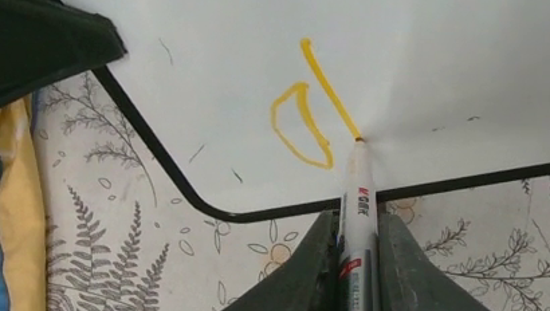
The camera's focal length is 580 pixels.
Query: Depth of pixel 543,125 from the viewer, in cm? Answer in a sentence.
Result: In this image, the depth of pixel 543,125 is roughly 18.5 centimetres.
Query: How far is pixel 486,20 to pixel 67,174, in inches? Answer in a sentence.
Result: distance from pixel 486,20 to pixel 67,174 is roughly 9.3 inches
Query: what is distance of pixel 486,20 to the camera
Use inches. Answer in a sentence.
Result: Pixel 486,20 sits 6.5 inches from the camera.
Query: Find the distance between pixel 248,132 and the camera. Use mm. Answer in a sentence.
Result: The depth of pixel 248,132 is 215 millimetres.
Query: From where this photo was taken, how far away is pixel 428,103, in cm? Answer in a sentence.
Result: Pixel 428,103 is at a depth of 19.0 centimetres.
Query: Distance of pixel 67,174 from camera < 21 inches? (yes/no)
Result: yes
